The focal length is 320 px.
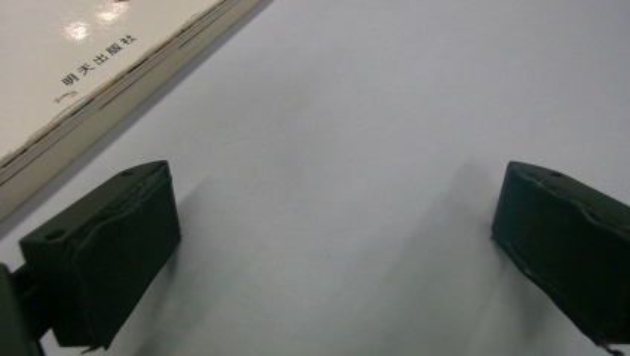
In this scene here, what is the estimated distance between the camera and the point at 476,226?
99 millimetres

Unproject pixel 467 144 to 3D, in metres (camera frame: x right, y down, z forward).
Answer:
(0.052, -0.012, 0.109)

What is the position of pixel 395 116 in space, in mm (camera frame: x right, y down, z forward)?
(28, -22, 113)

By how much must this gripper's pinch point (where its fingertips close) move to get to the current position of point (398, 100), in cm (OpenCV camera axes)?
(2.5, -2.3, 0.8)

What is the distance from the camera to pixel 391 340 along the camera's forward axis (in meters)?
0.086

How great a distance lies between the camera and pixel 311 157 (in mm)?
106

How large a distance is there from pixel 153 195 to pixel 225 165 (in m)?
0.033

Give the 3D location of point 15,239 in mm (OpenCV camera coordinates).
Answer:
(-88, 18, 94)

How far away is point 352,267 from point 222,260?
0.038 metres

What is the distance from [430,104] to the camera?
0.115 m

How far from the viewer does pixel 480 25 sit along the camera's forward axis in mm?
130

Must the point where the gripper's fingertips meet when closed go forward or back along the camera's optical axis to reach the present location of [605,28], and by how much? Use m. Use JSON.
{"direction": "forward", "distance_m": 0.023}

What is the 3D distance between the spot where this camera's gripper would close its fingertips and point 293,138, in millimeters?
15

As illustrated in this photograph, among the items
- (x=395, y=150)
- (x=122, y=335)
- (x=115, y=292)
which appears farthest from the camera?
(x=395, y=150)

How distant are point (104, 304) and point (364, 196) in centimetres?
7.1

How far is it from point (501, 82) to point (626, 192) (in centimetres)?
5.3

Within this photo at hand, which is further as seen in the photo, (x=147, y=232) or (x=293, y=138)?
(x=293, y=138)

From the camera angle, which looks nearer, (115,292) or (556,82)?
(115,292)

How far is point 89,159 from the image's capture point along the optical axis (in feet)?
0.343

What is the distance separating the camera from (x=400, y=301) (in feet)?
0.295

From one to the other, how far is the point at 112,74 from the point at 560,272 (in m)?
0.129

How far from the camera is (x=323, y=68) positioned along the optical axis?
0.395 feet

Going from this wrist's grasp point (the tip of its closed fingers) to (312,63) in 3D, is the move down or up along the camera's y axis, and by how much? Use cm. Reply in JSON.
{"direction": "up", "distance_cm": 3.9}

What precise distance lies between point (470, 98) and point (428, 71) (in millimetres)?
18

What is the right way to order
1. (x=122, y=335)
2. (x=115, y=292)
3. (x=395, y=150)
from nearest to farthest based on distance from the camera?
(x=115, y=292)
(x=122, y=335)
(x=395, y=150)

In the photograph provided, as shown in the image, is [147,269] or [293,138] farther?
[293,138]

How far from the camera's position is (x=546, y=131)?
11.2cm
